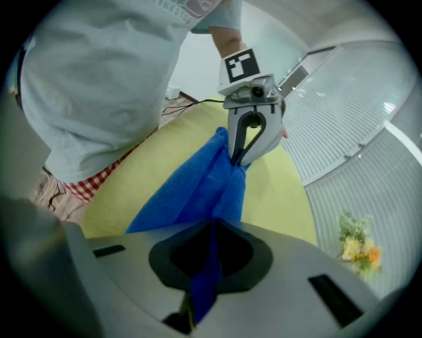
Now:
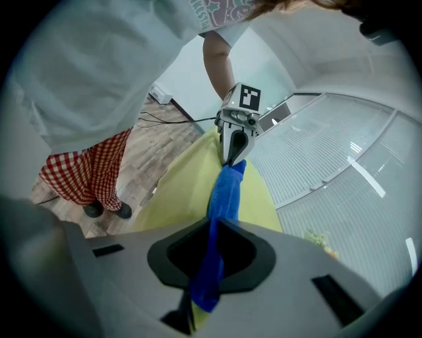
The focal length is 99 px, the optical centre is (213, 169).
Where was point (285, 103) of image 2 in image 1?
[300, 65]
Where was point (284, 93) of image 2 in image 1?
[297, 55]
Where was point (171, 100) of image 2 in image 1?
[180, 92]
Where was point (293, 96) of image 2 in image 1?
[307, 56]
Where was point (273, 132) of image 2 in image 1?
[294, 98]
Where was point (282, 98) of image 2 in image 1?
[296, 61]
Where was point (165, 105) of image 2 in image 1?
[176, 100]
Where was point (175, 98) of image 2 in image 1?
[183, 90]
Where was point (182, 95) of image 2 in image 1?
[190, 85]
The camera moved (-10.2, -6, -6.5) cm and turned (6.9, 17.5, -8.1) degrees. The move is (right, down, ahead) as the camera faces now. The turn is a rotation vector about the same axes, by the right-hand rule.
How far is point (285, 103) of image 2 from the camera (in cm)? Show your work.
Match in image 1: (300, 65)
Lens distortion: too large to triangulate
Depth by eye ≈ 159.0 cm
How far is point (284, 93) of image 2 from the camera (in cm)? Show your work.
Match in image 1: (297, 55)
Lens distortion: too large to triangulate
Depth by eye ≈ 148.2 cm
